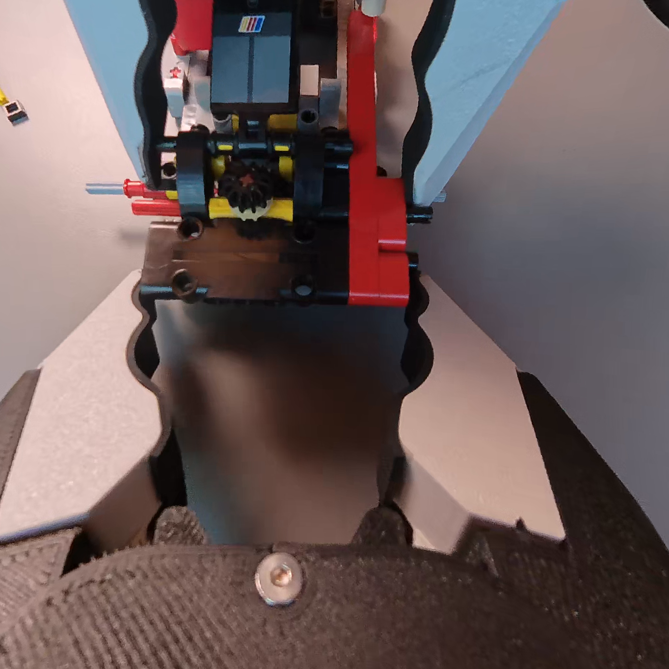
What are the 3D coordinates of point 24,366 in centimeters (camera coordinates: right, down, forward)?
(-11.7, 1.2, 13.3)

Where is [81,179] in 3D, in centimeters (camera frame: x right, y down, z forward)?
(-11.0, -6.7, 15.1)

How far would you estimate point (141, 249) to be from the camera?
0.488ft

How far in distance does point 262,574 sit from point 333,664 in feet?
0.040

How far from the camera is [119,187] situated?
0.134m

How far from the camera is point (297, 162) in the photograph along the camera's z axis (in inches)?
4.12

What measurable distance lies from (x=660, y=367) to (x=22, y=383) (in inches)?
7.96

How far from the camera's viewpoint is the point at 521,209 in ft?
0.566

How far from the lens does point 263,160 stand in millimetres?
110

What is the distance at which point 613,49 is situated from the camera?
0.646 feet

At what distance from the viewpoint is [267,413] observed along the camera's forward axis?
5.59 inches

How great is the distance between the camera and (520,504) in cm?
7.0

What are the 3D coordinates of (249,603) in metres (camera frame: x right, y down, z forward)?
(-0.011, 0.032, 0.049)

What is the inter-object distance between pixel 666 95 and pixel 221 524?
0.259 m

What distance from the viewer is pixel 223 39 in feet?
0.325
